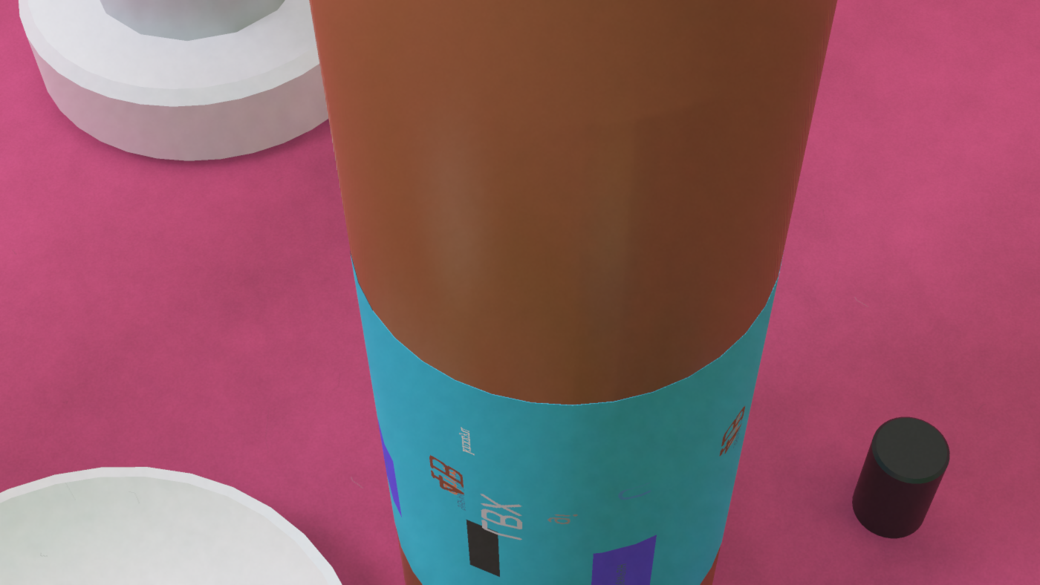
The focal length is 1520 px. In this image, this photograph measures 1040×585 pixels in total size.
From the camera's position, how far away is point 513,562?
33.9 cm

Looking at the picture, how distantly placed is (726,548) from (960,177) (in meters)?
0.17

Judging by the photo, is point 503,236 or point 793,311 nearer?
point 503,236

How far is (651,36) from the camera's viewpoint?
8.46 inches

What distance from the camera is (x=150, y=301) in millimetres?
488

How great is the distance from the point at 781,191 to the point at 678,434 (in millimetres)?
62

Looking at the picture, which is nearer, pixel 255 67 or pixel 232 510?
pixel 232 510

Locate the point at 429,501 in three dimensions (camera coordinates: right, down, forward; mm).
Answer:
(-20, 47, 338)

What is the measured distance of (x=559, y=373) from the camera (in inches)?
10.76

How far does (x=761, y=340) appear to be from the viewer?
30.8 centimetres

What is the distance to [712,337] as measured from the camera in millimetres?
279

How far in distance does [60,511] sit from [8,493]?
0.01 m

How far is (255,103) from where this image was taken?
502 mm

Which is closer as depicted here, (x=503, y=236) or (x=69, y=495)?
(x=503, y=236)

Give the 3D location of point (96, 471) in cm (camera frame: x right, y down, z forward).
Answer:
(-11.6, 4.9, 41.5)

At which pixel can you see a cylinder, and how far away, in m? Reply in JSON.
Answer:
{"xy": [900, 476], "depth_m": 0.409}

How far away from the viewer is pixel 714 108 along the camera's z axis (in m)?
0.22
